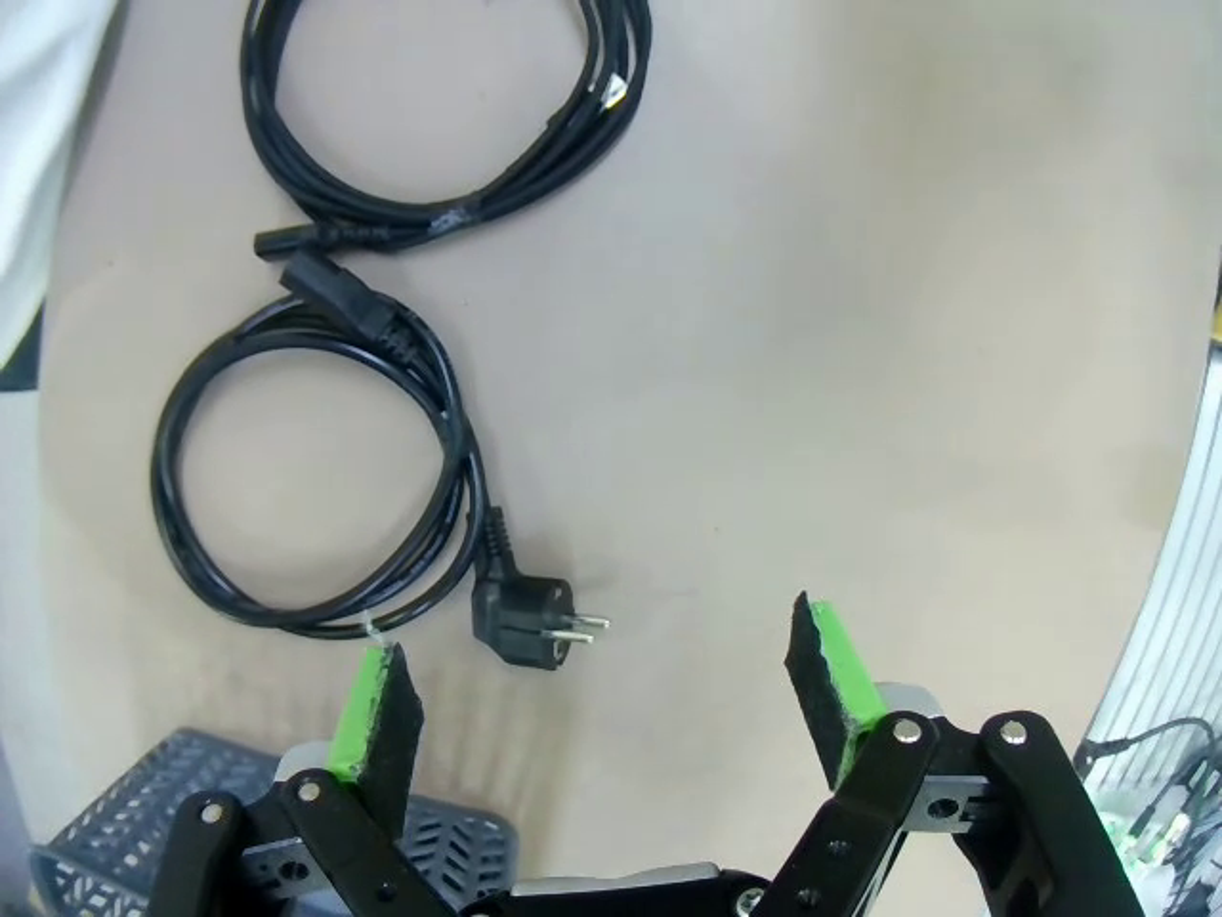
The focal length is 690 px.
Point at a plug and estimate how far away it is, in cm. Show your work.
Position in the image: (524, 616)
Edge pixels: (475, 559), (566, 654)
Size in the image = sqrt((566 - 475)**2 + (654 - 559)**2) = 132 px
Physical size ~ 5.3 cm
Distance = focal length * physical size / size in the image = 690 * 5.3 / 132 = 27.7 cm
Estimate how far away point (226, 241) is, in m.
0.26
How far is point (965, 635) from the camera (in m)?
0.30
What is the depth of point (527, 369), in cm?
27.0
